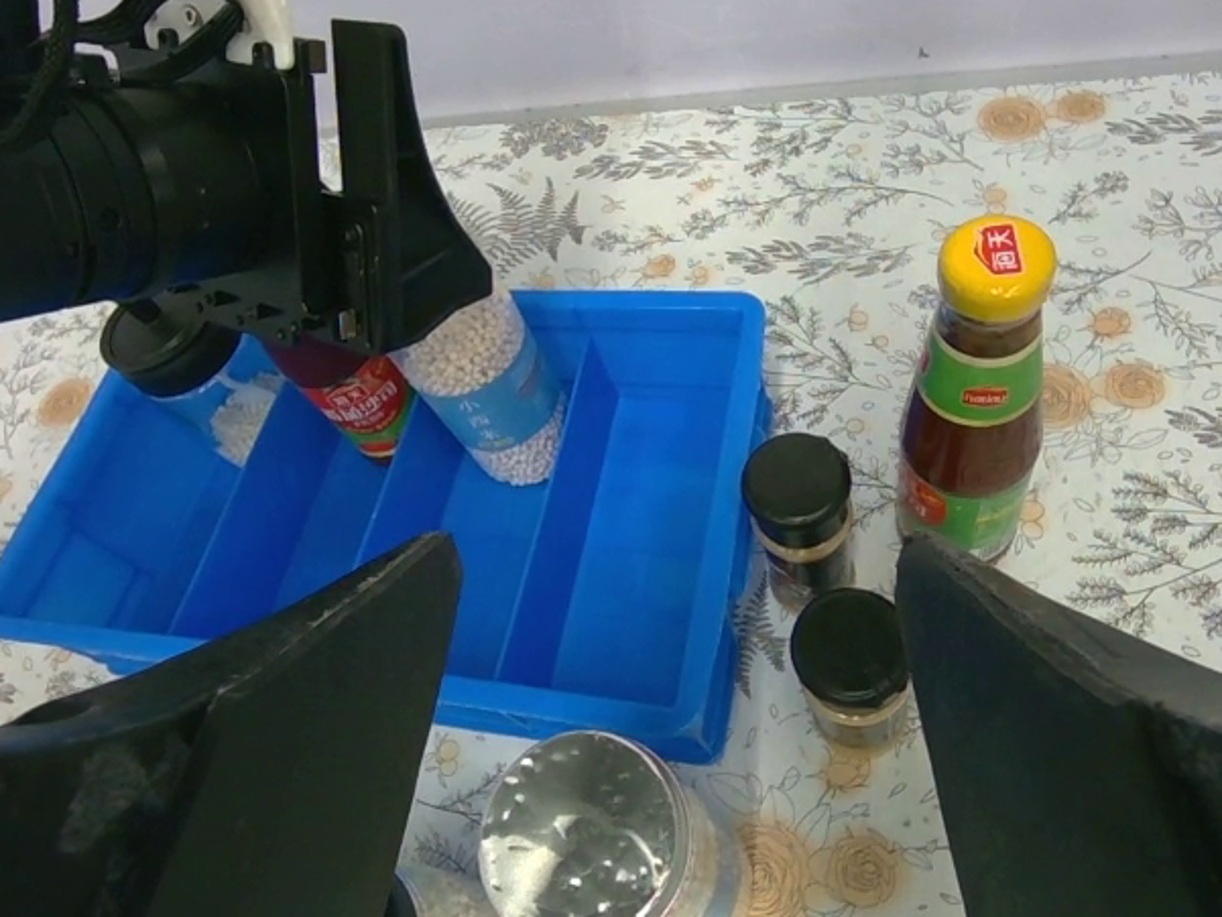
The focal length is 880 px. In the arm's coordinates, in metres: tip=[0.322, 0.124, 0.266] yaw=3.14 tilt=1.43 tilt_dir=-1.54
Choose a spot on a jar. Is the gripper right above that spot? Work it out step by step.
Jar: at (970, 417)
Spot straight below the gripper: (811, 808)
Gap right in the image ≈ 0.074 m
Gap up in the image ≈ 0.101 m
Image right, in the arm's axes = (cos(yaw), sin(yaw)) = (cos(3.14), sin(3.14)) = (-1.000, 0.002)
Image up, in the arm's axes = (-sin(yaw), cos(yaw)) = (-0.002, -1.000)
Move = gap right × image right + gap up × image up = 0.074 × (-1.000, 0.002) + 0.101 × (-0.002, -1.000) = (-0.074, -0.101) m
Target = tip + move = (0.322, 0.124) + (-0.074, -0.101) = (0.248, 0.023) m
Length of the move = √((-0.074)² + (-0.101)²) = 0.125 m
Lined up (within 0.02 m)? 0.125 ≥ 0.02, so no
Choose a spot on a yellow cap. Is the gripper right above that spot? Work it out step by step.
Yellow cap: at (995, 255)
Spot straight below the gripper: (811, 808)
Gap right in the image ≈ 0.080 m
Gap up in the image ≈ 0.119 m
Image right, in the arm's axes = (cos(yaw), sin(yaw)) = (cos(3.14), sin(3.14)) = (-1.000, 0.002)
Image up, in the arm's axes = (-sin(yaw), cos(yaw)) = (-0.002, -1.000)
Move = gap right × image right + gap up × image up = 0.080 × (-1.000, 0.002) + 0.119 × (-0.002, -1.000) = (-0.080, -0.119) m
Target = tip + move = (0.322, 0.124) + (-0.080, -0.119) = (0.242, 0.005) m
Length of the move = √((-0.080)² + (-0.119)²) = 0.143 m
Lined up (within 0.02 m)? 0.143 ≥ 0.02, so no
